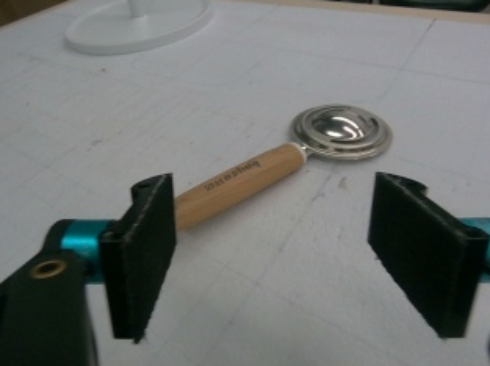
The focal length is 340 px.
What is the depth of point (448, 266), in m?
0.070
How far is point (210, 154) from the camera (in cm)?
25.7
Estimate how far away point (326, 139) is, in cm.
24.3
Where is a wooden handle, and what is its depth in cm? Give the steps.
Pixel: (241, 180)
Edges: (230, 170), (244, 198)
Size in pixels = √((244 − 230)² + (198 − 170)²) = 31 px
Actual size ≈ 1.9 cm
Distance from the camera = focal length × actual size / size in pixels = 340 × 1.9 / 31 = 20.8 cm
